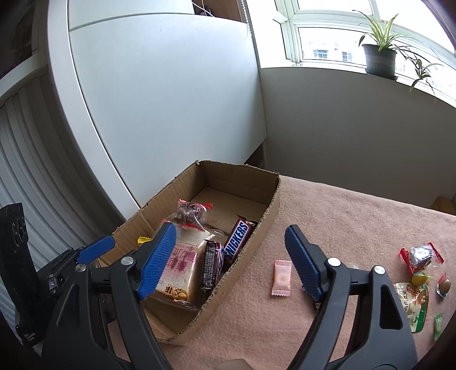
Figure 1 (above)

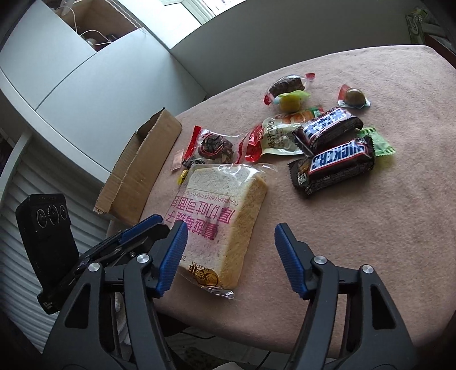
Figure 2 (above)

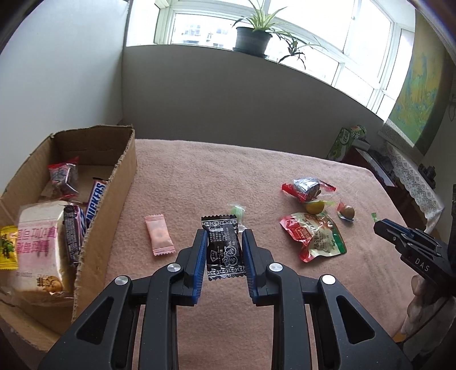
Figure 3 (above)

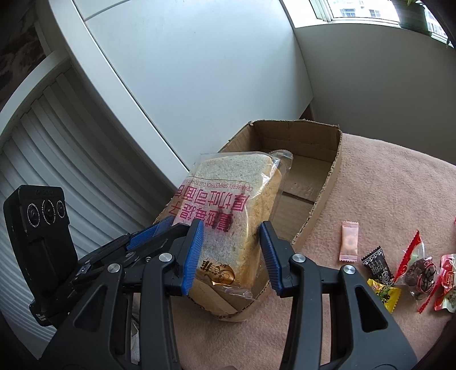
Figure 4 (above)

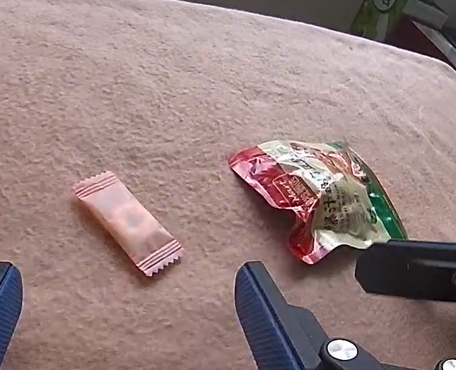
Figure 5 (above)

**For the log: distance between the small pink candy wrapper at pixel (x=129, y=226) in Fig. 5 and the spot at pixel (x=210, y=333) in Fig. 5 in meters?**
0.052 metres.

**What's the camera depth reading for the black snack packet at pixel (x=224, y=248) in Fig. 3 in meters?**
0.115 metres.

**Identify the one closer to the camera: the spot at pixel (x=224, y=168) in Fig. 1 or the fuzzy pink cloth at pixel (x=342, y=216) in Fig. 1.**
The fuzzy pink cloth at pixel (x=342, y=216) in Fig. 1.

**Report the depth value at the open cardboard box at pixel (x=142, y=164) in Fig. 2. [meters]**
0.289 metres.

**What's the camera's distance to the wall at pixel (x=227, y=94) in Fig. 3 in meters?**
0.624 metres.

